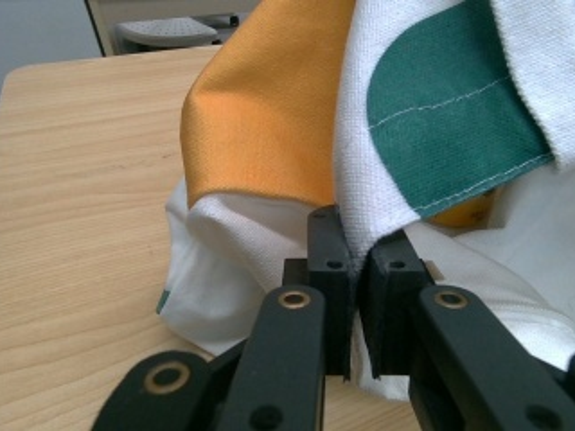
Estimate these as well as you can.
Query: I need to know: is point (171, 176) nearer the camera than point (106, 383) is?
Result: nope
Query: please estimate depth for point (475, 40)
(in mm) Leave out the unit.
Result: 103
Query: Point (106, 383) and point (446, 45): distance? (in mm) Leave out the unit.
Result: 199
